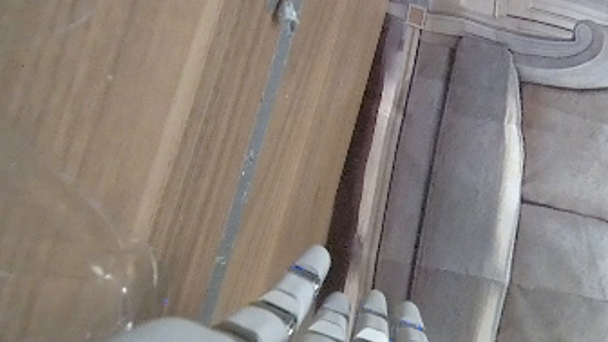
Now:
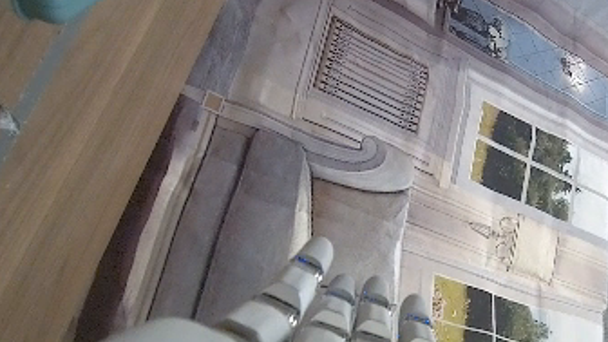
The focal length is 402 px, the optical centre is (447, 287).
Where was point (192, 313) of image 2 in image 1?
[416, 239]
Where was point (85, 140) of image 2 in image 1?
[330, 54]
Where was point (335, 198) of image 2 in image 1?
[546, 103]
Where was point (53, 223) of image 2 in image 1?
[311, 146]
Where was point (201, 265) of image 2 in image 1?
[422, 191]
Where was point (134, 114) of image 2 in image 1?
[359, 32]
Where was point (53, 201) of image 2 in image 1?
[311, 122]
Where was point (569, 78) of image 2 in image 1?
out of view
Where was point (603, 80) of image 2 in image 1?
out of view
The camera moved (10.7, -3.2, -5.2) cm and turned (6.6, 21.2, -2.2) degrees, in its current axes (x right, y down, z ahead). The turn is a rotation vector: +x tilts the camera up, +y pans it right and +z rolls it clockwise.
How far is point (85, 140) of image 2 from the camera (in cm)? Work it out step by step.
In image 1: (330, 54)
Lens distortion: small, but non-square pixels can throw off triangulation
Depth by eye: about 36.1 cm
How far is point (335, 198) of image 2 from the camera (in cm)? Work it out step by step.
In image 1: (546, 103)
Lens distortion: small, but non-square pixels can throw off triangulation
Depth by eye: about 61.8 cm
